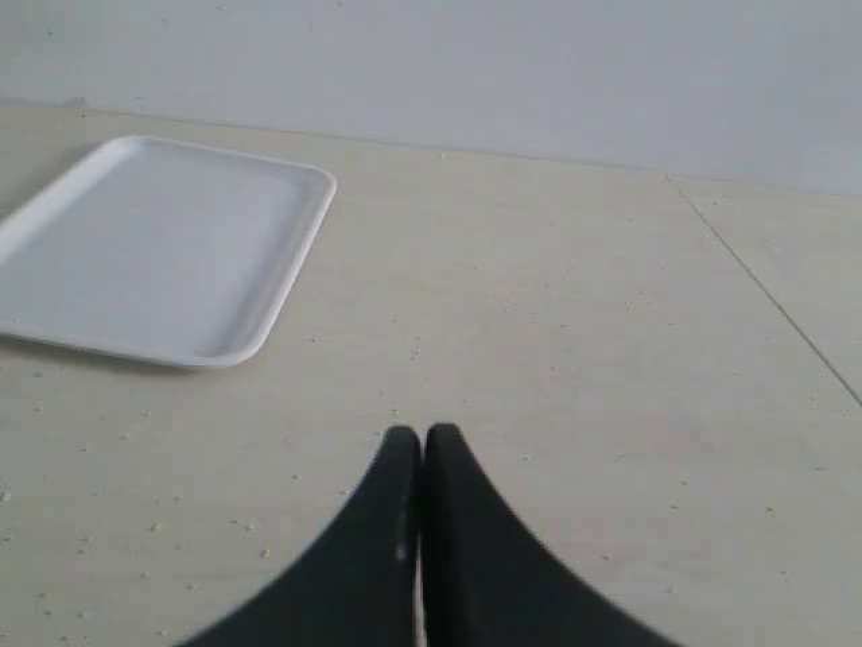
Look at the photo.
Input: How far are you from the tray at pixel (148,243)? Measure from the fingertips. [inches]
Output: 15.6 in.
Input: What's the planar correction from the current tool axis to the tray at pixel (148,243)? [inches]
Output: Left: 7.4 in and down: 2.2 in.
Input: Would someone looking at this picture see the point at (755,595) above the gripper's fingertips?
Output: No.
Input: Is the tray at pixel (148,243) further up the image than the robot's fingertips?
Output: Yes.
